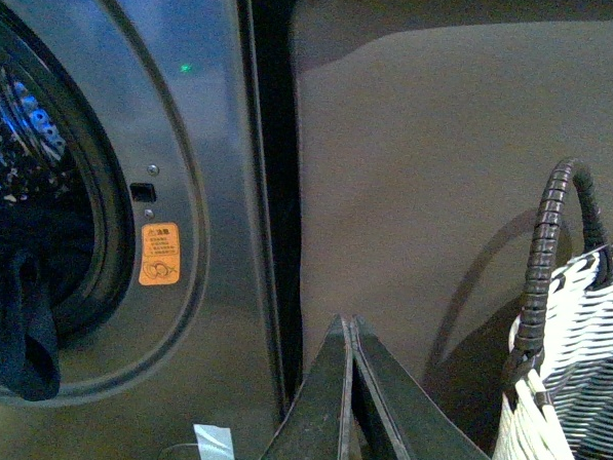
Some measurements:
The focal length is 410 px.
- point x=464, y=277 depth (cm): 34.5
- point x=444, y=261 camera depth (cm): 33.9
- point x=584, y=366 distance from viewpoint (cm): 37.1
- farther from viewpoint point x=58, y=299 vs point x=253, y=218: point x=58, y=299
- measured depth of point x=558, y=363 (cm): 35.0
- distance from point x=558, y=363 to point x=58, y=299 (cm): 45.9
